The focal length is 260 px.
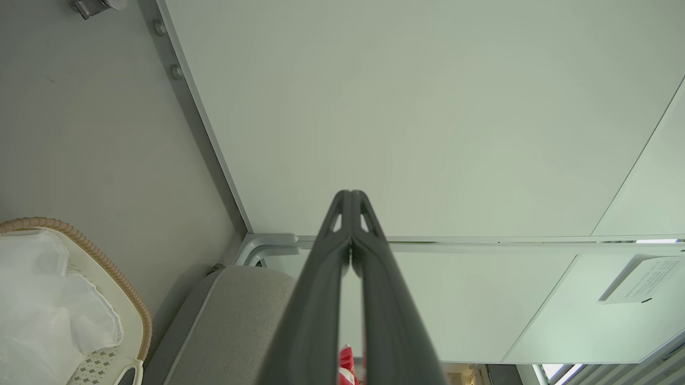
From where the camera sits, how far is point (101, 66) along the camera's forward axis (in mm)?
514

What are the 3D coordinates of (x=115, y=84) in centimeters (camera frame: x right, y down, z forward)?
(-50.4, -26.4, 54.5)

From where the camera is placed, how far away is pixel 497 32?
21.68 inches

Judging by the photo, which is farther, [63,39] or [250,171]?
[250,171]

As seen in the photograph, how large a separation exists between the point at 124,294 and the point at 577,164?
3.655 ft

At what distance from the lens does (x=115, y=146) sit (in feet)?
1.79

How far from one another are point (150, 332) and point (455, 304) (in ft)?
3.50

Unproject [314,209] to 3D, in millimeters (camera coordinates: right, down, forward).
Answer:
(-96, 18, 880)

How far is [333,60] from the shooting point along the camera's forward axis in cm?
60.9

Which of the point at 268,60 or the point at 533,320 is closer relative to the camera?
the point at 268,60

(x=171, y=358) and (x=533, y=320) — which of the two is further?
(x=533, y=320)

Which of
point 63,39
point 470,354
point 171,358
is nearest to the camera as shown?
point 63,39

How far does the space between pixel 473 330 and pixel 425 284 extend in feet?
1.44

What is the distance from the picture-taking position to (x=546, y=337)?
3.880ft

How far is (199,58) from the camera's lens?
60.9 centimetres

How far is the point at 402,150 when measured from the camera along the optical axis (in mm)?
738

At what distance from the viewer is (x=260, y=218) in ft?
2.99

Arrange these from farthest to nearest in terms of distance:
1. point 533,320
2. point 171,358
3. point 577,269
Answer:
point 533,320 → point 577,269 → point 171,358

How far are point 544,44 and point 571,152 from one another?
0.32 m

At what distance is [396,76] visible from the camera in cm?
62.3

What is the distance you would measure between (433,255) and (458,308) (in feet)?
1.19

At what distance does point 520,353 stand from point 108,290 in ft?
5.53

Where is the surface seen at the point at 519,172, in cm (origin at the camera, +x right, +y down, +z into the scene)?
(51.9, -9.3, 75.1)
